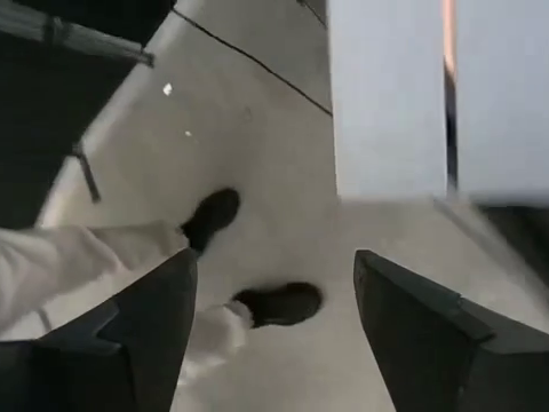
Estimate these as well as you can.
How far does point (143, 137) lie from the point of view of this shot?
About 132.1 centimetres from the camera.
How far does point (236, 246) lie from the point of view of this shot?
About 117.6 centimetres from the camera.
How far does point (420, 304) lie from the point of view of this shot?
About 7.5 centimetres from the camera.
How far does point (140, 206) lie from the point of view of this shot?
About 136.1 centimetres from the camera.
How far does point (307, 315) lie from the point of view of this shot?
About 103.7 centimetres from the camera.
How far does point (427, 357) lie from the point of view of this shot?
About 7.3 centimetres from the camera.
